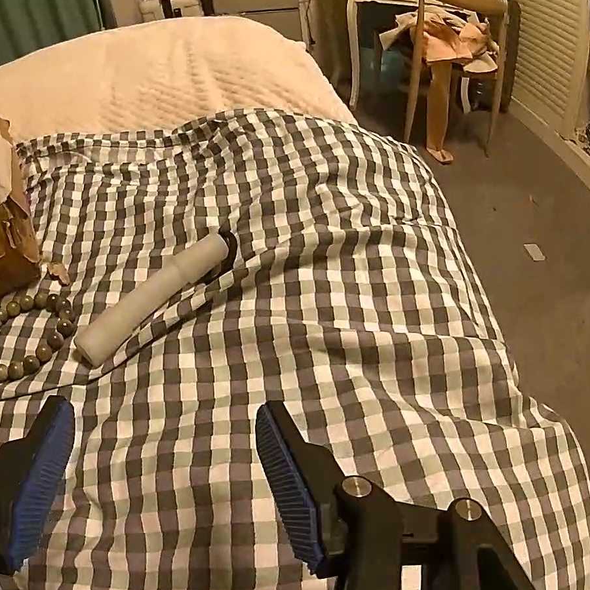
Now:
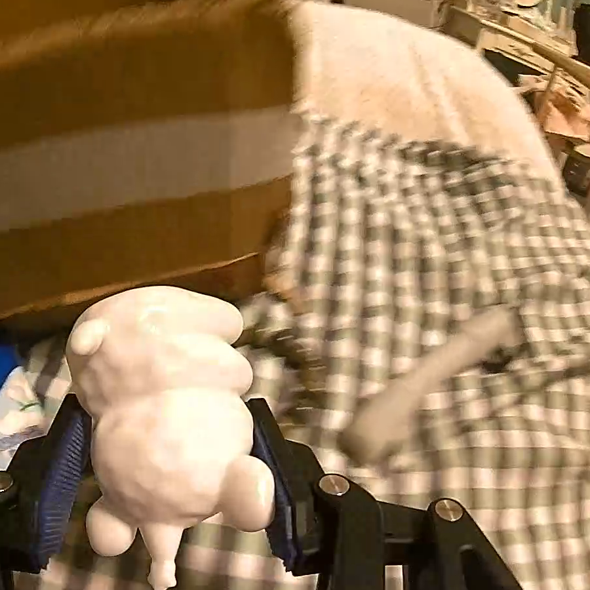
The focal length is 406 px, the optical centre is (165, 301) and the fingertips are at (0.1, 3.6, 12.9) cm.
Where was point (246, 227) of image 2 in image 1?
out of view
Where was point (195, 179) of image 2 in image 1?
out of view
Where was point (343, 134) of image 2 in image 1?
[112, 146]
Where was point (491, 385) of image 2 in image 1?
[198, 293]
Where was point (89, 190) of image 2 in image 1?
out of view
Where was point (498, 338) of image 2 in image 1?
[208, 259]
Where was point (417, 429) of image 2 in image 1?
[131, 336]
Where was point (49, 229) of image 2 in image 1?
out of view
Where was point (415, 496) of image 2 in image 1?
[127, 382]
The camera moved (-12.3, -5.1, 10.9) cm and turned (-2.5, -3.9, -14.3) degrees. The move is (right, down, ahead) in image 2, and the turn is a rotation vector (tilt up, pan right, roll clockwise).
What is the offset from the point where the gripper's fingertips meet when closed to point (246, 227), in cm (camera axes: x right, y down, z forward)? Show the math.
Match in image 1: out of view, so can't triangulate
Estimated depth ≈ 15.9 cm
Right of the camera = (x − centre x) × depth ÷ focal length = (246 − 165) × 15.9 ÷ 406 = 3.2 cm
Down from the camera = (y − centre y) × depth ÷ focal length = (227 − 301) × 15.9 ÷ 406 = -2.9 cm
Offset = (right, down, depth) − fingertips = (3.2, -2.9, 15.9) − (0.1, 3.6, 12.9) = (3.1, -6.5, 3.0) cm
Would the fingertips close on that exact spot? no
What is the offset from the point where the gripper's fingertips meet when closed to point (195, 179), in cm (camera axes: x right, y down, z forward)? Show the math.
Match in image 1: out of view, so can't triangulate
Estimated depth ≈ 13.6 cm
Right of the camera = (x − centre x) × depth ÷ focal length = (195 − 165) × 13.6 ÷ 406 = 1.0 cm
Down from the camera = (y − centre y) × depth ÷ focal length = (179 − 301) × 13.6 ÷ 406 = -4.1 cm
Offset = (right, down, depth) − fingertips = (1.0, -4.1, 13.6) − (0.1, 3.6, 12.9) = (0.9, -7.7, 0.7) cm
Would the fingertips close on that exact spot? no
